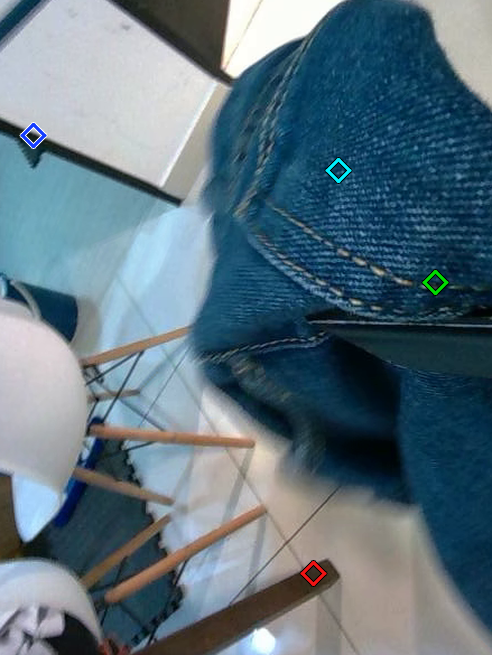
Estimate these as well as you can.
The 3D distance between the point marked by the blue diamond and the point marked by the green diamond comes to 114.7cm.
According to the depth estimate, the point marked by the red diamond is 91.6cm from the camera.
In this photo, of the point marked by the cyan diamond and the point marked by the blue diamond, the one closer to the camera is the point marked by the cyan diamond.
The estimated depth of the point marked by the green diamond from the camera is 7.2cm.
